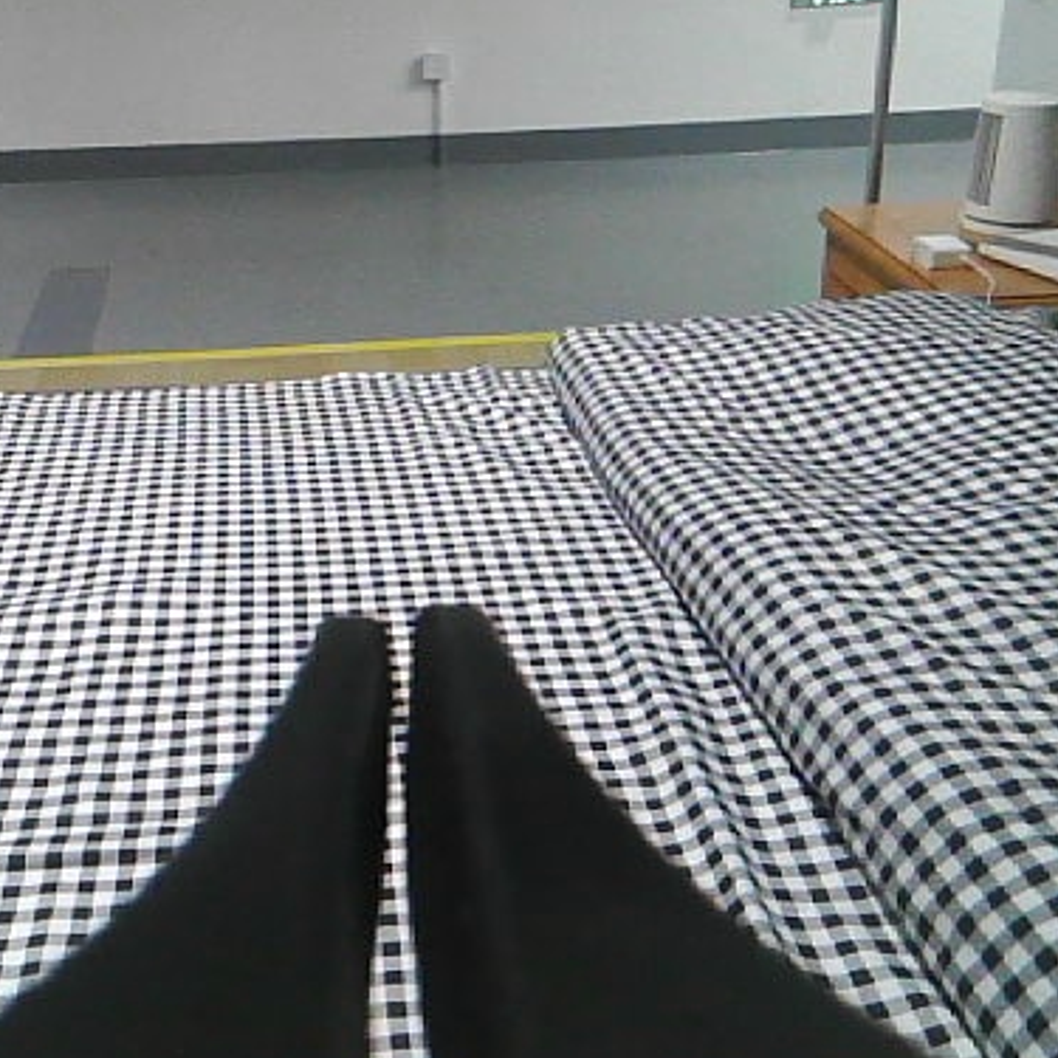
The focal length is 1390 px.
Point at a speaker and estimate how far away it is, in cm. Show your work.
Position in the image: (1017, 165)
Endpoints: (1008, 225), (1027, 93)
Span in the image = √((1027 − 1008)² + (225 − 93)²) = 133 px
Physical span ≈ 17.8 cm
Distance = focal length × physical span ÷ span in the image = 1390 × 17.8 ÷ 133 = 186.0 cm
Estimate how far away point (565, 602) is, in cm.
105.2
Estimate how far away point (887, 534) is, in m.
0.990
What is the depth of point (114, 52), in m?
4.448
